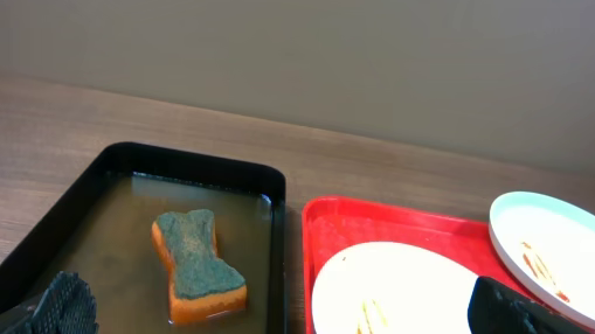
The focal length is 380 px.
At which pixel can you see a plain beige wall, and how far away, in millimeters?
(281, 23), 544 millimeters

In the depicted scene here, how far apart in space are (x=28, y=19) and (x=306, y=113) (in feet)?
1.396

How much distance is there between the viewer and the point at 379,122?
2.096 feet

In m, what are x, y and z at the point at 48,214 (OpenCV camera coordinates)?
(-0.187, 0.035, 0.275)

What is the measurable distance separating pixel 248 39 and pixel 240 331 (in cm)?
41.6

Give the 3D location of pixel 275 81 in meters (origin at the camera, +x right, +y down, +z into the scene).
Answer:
(-0.035, -0.133, 0.588)

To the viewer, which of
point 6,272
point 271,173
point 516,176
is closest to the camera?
point 6,272

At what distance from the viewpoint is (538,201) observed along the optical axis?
1.580ft

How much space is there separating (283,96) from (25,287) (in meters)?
0.433

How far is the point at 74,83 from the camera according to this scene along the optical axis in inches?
22.20

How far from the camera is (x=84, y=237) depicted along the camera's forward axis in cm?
31.1

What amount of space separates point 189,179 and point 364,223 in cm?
19.5

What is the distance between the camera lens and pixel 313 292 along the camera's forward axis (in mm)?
294

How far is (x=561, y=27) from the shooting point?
57.9 centimetres

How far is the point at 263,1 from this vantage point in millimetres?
527

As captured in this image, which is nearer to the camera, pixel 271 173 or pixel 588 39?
pixel 271 173

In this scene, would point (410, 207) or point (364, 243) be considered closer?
point (364, 243)

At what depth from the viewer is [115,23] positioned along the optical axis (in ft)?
1.722
